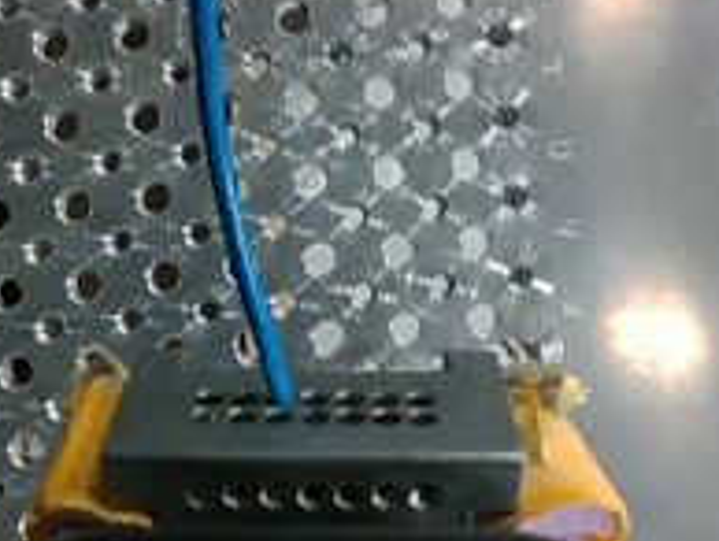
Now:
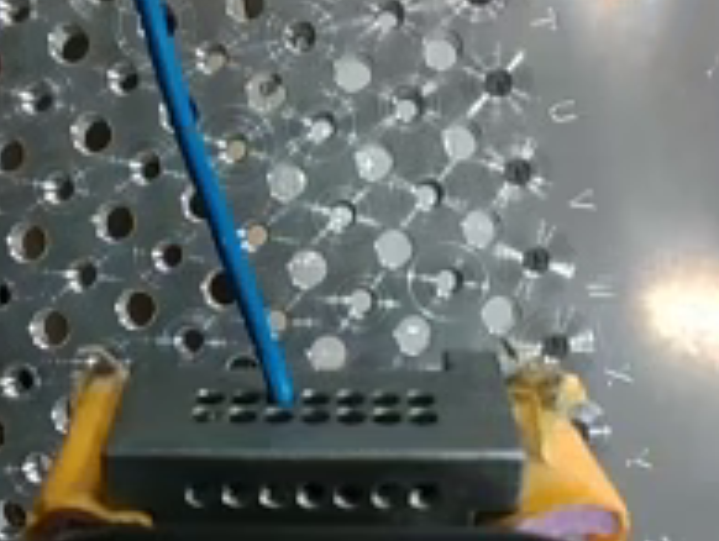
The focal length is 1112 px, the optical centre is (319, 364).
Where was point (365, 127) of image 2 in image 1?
[384, 141]
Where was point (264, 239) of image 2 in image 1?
[284, 229]
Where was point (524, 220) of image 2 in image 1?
[514, 240]
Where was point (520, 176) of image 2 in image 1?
[516, 200]
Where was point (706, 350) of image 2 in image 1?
[657, 372]
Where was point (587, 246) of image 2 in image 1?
[565, 271]
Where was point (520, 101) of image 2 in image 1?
[524, 136]
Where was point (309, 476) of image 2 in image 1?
on the gripper
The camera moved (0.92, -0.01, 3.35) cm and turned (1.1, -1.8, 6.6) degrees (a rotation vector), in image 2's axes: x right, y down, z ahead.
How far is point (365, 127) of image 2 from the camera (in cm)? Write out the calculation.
Match in image 1: (384, 141)
Lens distortion: small
Without the rotation = (384, 141) rotated by (-1.1, 1.8, -6.6) degrees = (394, 155)
Parallax in x = 394 − 365 = 29 px
Pixels from centre = 394 − 319 = 75 px
Depth = (focal length × move right − pixels from centre × move ahead) ÷ parallax = (1112 × 0.92 − 75 × 3.35) ÷ 29 = (1023.04 − 251.25) ÷ 29 = 771.79 ÷ 29 = 26.6 cm
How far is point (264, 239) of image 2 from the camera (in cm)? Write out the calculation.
Match in image 1: (284, 229)
Lens distortion: small
Without the rotation = (284, 229) rotated by (-1.1, 1.8, -6.6) degrees = (305, 254)
Parallax in x = 305 − 264 = 41 px
Pixels from centre = 305 − 319 = -14 px
Depth = (focal length × move right − pixels from centre × move ahead) ÷ parallax = (1112 × 0.92 − (-14) × 3.35) ÷ 41 = (1023.04 − (-46.9)) ÷ 41 = 1069.94 ÷ 41 = 26.1 cm
